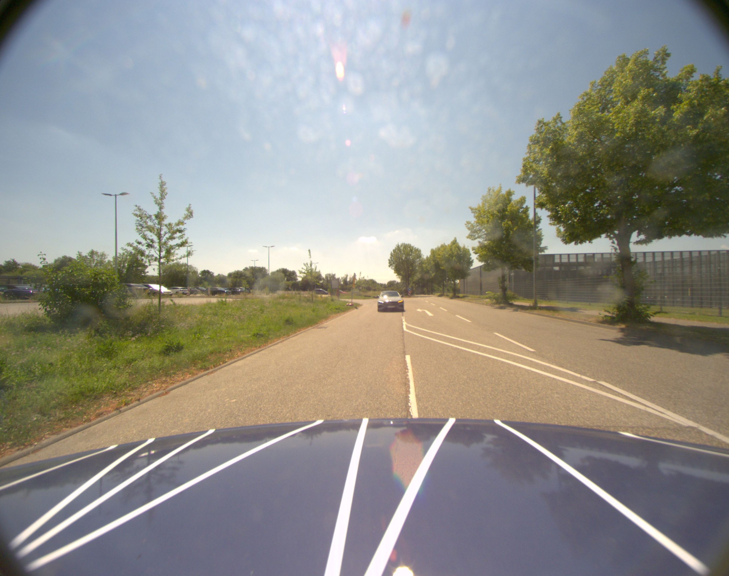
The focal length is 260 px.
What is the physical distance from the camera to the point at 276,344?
791cm

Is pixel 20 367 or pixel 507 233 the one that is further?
pixel 507 233

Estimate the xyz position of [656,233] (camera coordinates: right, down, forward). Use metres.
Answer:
(9.67, -1.92, 8.51)

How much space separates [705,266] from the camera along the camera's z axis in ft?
133

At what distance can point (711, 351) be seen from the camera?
573cm

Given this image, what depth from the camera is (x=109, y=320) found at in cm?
692

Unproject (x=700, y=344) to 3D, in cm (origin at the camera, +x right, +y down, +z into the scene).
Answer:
(816, 130, 624)

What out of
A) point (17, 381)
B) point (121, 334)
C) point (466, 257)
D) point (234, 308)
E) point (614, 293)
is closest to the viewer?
point (17, 381)

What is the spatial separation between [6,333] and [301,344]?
6.53m

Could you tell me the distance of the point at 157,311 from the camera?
29.6 feet

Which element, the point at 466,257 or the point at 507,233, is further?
the point at 466,257

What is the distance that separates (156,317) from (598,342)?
43.8ft

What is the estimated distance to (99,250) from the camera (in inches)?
2041

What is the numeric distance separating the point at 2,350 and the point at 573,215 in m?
17.9

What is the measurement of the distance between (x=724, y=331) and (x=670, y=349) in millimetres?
4750

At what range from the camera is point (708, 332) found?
8189 millimetres

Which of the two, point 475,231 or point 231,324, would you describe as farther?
point 475,231

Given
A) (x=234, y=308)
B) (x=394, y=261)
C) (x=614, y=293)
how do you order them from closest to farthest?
(x=614, y=293) < (x=234, y=308) < (x=394, y=261)

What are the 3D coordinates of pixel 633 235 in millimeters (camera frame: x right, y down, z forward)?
(9000, -1860, 8614)

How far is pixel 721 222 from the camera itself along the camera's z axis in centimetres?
661

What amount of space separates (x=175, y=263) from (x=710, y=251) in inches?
2692

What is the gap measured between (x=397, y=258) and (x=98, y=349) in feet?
160

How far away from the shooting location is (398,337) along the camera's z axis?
8.92 m
